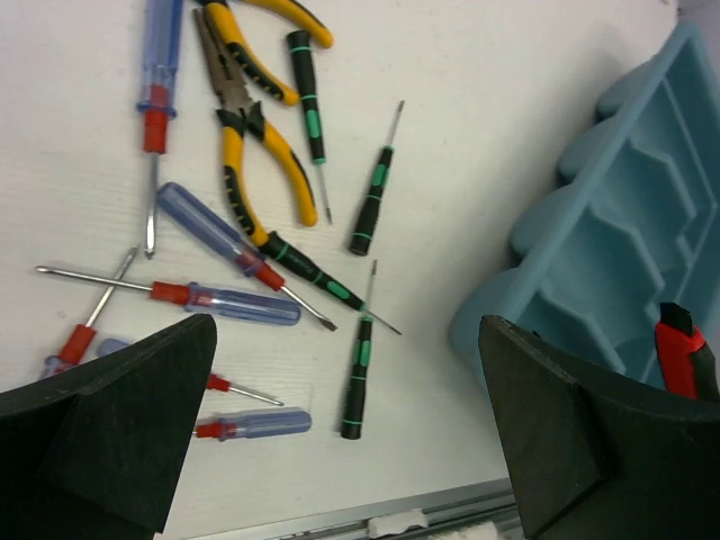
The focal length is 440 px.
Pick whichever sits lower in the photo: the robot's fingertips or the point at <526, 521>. The point at <526, 521>.
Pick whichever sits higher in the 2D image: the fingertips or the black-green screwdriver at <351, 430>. The fingertips.
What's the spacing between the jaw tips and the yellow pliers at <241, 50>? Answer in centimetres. About 24.4 cm.
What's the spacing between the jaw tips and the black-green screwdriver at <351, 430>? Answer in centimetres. About 22.3 cm.
